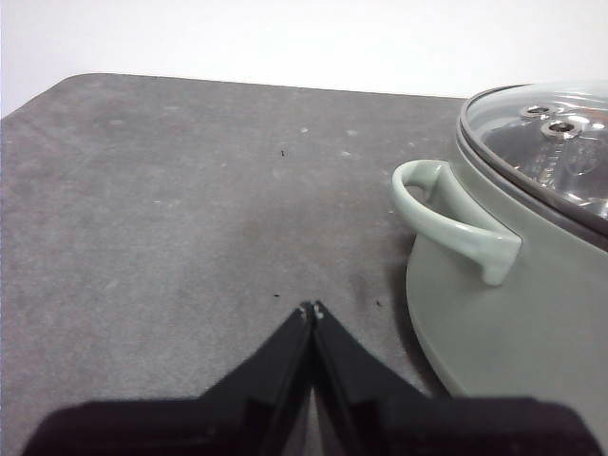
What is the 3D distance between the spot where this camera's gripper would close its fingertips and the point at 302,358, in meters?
0.029

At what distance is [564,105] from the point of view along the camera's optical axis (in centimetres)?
29.6

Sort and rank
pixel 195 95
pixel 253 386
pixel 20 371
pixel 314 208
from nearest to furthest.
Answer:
pixel 253 386 < pixel 20 371 < pixel 314 208 < pixel 195 95

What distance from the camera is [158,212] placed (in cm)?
38.3

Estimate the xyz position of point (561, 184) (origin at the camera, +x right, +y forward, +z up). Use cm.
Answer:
(16.9, 29.2, 3.0)

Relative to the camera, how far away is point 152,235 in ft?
1.166

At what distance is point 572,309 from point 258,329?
0.183 meters

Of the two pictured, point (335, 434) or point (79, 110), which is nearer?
point (335, 434)

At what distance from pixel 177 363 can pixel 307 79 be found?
0.595 metres

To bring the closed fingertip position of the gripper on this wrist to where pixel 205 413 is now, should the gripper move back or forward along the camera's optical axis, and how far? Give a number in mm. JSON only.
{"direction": "back", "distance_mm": 78}

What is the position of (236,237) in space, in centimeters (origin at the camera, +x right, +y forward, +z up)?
(-6.3, 36.4, -0.7)

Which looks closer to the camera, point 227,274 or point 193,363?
point 193,363

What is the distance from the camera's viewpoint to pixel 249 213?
39.7 centimetres

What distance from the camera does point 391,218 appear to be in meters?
0.411

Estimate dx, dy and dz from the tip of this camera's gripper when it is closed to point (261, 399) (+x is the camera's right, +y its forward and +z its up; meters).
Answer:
(-0.008, -0.058, -0.002)

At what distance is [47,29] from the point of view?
0.667 meters

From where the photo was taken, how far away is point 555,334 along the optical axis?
0.167m

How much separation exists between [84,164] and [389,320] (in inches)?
13.64

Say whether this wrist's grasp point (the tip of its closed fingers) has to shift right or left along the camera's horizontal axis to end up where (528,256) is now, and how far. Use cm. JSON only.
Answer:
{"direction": "right", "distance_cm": 8.6}

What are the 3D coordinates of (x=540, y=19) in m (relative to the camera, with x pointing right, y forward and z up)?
(0.374, 0.707, 0.343)

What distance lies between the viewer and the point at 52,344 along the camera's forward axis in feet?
0.846

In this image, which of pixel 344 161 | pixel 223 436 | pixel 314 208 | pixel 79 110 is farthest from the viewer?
pixel 79 110

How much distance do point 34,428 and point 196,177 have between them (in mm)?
276

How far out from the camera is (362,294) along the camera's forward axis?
31.9 centimetres

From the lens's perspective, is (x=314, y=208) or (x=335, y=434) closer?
(x=335, y=434)

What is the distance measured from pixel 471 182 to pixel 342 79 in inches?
23.38

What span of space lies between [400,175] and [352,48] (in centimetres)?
57.7
